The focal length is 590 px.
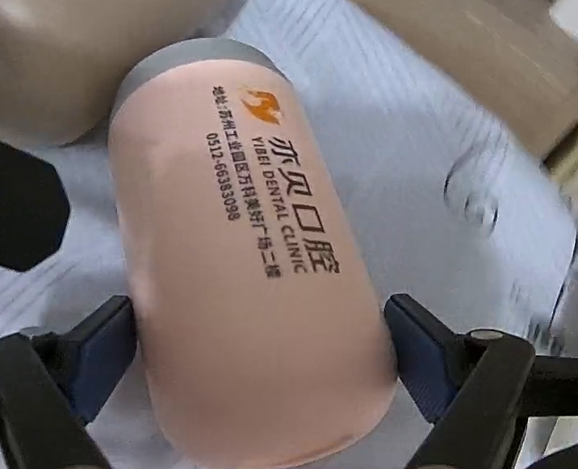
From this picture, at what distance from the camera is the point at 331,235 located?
0.421 ft

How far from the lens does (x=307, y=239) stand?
4.90 inches

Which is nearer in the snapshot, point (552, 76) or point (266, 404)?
point (266, 404)

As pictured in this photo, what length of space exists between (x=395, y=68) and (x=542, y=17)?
0.375 metres

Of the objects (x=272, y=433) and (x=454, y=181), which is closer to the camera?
(x=272, y=433)

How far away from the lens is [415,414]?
19.1cm

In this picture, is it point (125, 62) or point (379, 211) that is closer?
point (125, 62)

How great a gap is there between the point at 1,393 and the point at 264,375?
52mm

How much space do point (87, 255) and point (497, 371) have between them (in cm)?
14.1

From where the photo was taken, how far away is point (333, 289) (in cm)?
12.1

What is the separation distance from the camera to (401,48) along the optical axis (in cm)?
26.2

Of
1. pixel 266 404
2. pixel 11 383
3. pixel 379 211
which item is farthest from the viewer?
pixel 379 211

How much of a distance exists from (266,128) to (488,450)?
0.305ft

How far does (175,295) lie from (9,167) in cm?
4.7

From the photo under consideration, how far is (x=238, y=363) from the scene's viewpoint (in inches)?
4.48

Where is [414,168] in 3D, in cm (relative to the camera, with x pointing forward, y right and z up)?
(25.2, 5.4, 2.8)

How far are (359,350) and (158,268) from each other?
0.045 m

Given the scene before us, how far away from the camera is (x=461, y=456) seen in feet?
0.211

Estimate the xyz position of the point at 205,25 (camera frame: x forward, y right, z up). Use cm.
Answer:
(22.2, -3.2, 8.2)

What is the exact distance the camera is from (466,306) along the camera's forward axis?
0.222 meters

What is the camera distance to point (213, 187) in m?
0.127

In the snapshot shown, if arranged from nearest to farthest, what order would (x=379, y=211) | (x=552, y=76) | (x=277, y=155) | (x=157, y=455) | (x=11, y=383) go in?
(x=11, y=383), (x=277, y=155), (x=157, y=455), (x=379, y=211), (x=552, y=76)

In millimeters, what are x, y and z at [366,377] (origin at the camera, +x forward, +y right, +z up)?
(118, 16, -29)
